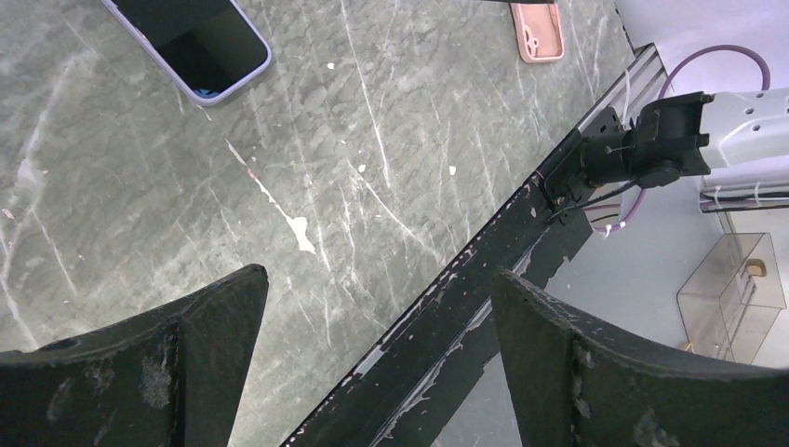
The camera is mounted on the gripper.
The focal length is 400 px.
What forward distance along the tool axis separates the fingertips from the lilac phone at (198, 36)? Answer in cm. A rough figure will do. 21 centimeters
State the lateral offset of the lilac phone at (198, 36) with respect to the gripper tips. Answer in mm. left: 140 millimeters
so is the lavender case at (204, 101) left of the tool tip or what yep
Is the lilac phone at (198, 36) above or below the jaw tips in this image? above
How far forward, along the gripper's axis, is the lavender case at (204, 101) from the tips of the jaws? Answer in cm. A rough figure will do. 18 centimeters
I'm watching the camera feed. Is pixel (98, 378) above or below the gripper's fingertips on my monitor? below
